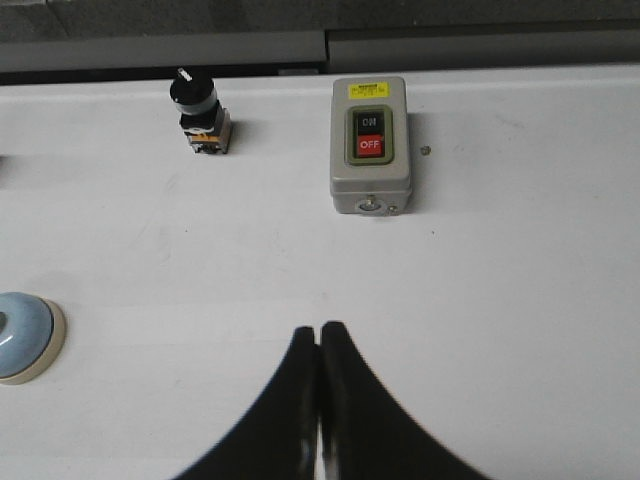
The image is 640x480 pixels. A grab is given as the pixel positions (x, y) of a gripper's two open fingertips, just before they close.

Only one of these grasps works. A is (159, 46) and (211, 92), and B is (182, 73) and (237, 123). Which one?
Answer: B

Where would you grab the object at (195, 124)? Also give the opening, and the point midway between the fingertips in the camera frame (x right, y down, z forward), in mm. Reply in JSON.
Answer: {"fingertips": [[165, 118], [231, 93]], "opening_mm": 56, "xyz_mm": [-94, -98, 394]}

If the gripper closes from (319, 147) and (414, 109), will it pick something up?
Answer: Yes

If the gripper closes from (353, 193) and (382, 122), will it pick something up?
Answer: No

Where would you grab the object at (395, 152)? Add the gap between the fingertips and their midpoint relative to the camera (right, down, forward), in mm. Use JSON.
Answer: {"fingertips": [[319, 151], [420, 149]], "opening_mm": 79, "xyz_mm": [41, -61, 388]}

